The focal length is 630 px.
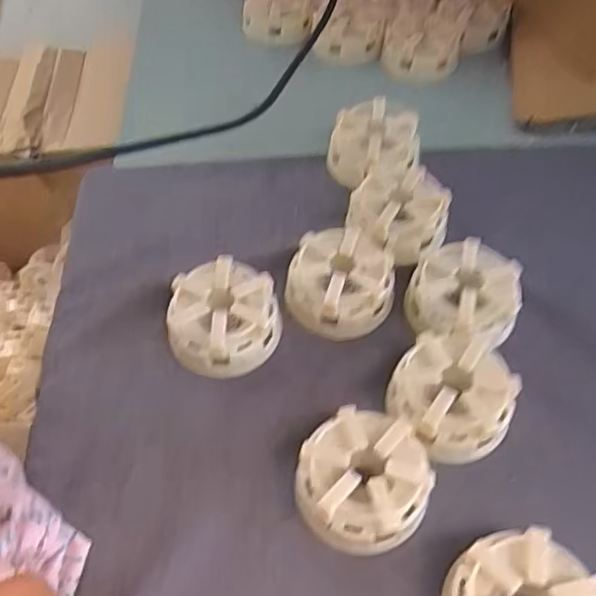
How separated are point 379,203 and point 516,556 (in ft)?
0.727

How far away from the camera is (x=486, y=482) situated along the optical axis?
0.330 m

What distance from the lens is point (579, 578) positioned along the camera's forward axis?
276mm

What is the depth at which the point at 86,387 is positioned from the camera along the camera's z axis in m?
0.369

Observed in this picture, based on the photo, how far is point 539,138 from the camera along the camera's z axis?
493 millimetres

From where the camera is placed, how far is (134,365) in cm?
37.7

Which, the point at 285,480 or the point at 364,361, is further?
the point at 364,361

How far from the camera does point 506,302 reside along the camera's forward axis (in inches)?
14.31

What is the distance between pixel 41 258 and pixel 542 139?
0.849 meters

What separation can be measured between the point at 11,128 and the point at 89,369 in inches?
31.25

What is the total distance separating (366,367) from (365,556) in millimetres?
103

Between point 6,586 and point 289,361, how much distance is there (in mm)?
183

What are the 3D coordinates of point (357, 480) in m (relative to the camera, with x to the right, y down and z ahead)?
(0.029, 0.088, 0.305)

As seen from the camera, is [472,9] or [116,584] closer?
[116,584]

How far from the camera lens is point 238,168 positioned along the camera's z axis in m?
0.463

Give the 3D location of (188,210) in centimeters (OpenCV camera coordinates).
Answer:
(-7.9, -6.2, 45.0)

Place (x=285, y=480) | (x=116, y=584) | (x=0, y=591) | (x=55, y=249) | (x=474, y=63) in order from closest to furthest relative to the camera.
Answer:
(x=0, y=591) < (x=116, y=584) < (x=285, y=480) < (x=474, y=63) < (x=55, y=249)

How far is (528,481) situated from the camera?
1.081 ft

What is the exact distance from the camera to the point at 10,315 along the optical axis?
3.200 feet

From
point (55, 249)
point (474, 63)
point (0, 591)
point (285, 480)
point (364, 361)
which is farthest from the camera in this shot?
point (55, 249)

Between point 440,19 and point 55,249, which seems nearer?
point 440,19

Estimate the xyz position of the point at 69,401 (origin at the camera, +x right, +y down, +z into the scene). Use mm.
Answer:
(-132, 60, 363)

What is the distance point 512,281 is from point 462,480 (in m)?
0.119
